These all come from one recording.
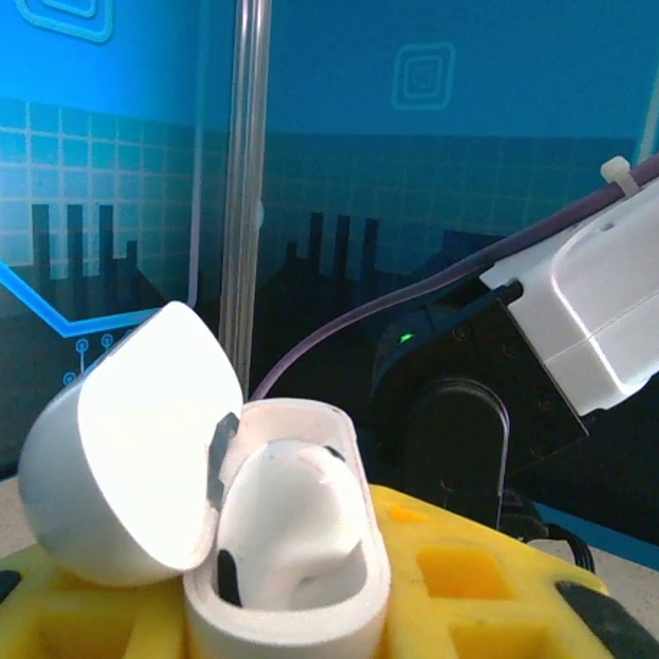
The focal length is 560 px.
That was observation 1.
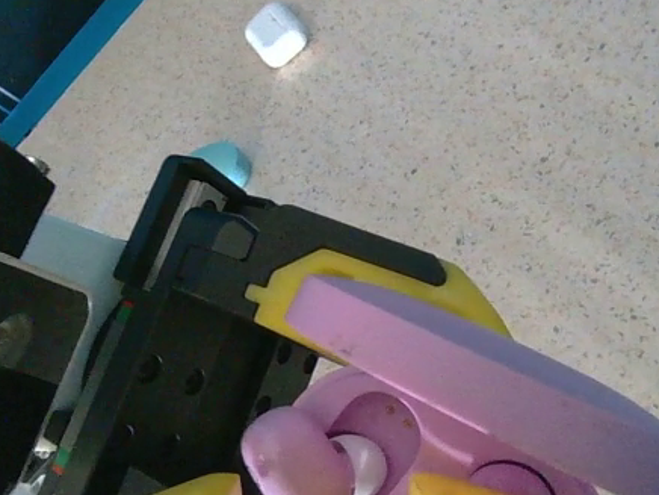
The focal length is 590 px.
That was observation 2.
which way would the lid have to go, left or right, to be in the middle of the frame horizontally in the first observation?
right
